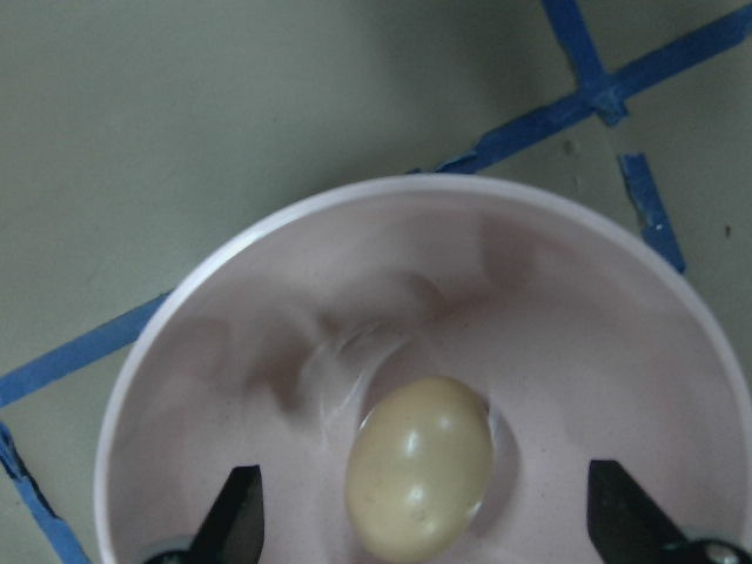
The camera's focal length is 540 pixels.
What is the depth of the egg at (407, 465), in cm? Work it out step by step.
True size: about 4.2 cm
Edge pixels: (354, 445), (485, 495)
Apparent size = sqrt((485 - 354)^2 + (495 - 445)^2) = 140 px
Depth = focal length * true size / apparent size = 540 * 4.2 / 140 = 16.2 cm
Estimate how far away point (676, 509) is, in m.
0.140
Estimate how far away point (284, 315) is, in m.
0.160
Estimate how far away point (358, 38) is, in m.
0.170
